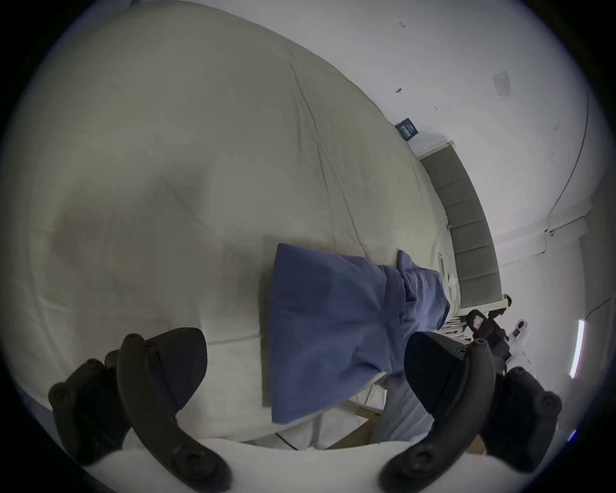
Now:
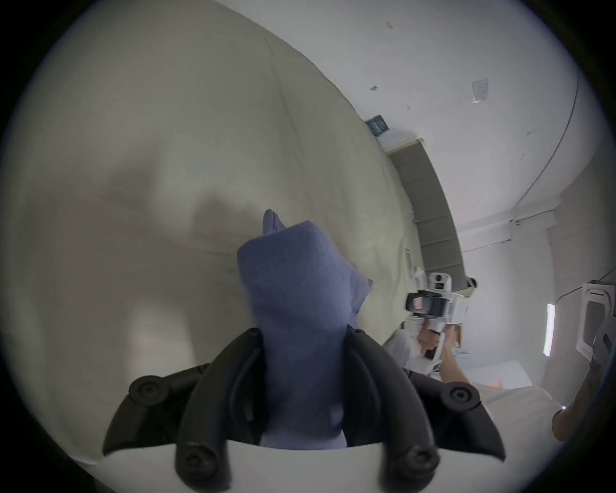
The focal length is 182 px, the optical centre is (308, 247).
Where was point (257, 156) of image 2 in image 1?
[260, 117]
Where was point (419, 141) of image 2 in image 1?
[449, 143]
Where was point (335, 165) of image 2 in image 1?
[352, 144]
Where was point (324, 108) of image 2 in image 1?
[343, 100]
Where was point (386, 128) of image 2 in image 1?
[415, 132]
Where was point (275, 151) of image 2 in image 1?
[280, 117]
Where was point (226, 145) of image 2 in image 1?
[229, 106]
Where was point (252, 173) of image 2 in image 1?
[252, 128]
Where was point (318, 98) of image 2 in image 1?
[337, 91]
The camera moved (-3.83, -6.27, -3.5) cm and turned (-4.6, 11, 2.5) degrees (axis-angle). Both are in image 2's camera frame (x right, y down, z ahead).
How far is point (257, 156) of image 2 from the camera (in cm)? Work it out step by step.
Match in image 1: (260, 117)
Lens distortion: too large to triangulate
Depth ≈ 18.6 cm
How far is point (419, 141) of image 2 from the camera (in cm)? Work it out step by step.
Match in image 1: (449, 143)
Lens distortion: too large to triangulate
Depth ≈ 110.9 cm
